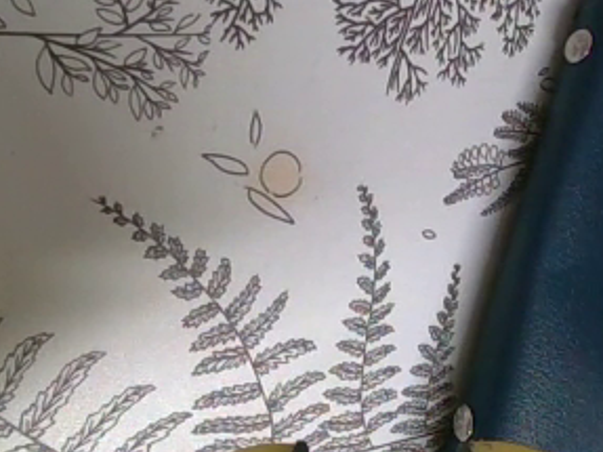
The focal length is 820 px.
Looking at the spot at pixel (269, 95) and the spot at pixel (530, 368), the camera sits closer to the spot at pixel (269, 95).
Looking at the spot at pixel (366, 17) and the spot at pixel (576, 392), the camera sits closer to the spot at pixel (366, 17).
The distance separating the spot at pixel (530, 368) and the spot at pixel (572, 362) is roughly 10 mm.
